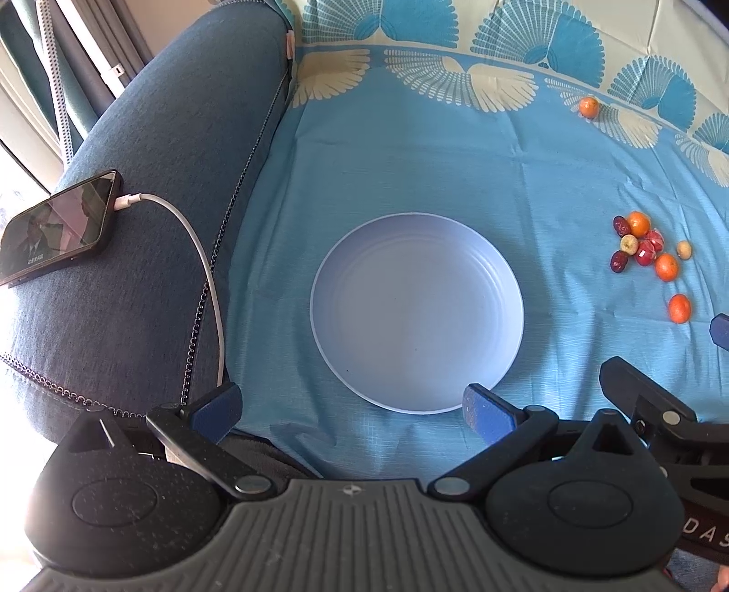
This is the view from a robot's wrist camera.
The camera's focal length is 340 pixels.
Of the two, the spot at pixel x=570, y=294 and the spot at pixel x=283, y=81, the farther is the spot at pixel x=283, y=81.
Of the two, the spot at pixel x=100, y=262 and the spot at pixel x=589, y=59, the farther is the spot at pixel x=589, y=59.
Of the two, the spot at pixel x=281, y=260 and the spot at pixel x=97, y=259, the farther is the spot at pixel x=281, y=260.
